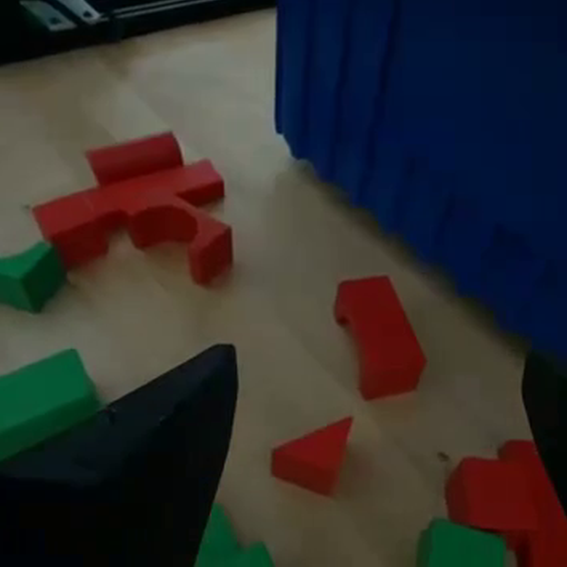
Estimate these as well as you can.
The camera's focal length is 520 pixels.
Seen from the camera, in which direction would pushing the red block seen at (367,305) sideways never bring it nearer to the small green cube seen at (457,545): left or right? Answer in JSON.
Answer:
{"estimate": "left"}
If the camera were centred on the small green cube seen at (457,545) and should pan to centre the red block seen at (367,305), which pan direction would be an error, left or right? Answer in JSON.
Answer:
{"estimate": "right"}
Would pulling the longer green brick seen at (26,406) to the left bring it closer to the centre of the photo? Answer in JSON.
Answer:
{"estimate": "no"}
Judging by the camera image, is 'the gripper is not to the left of the longer green brick seen at (26,406)' false or true? Answer in JSON.
Answer:
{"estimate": "true"}
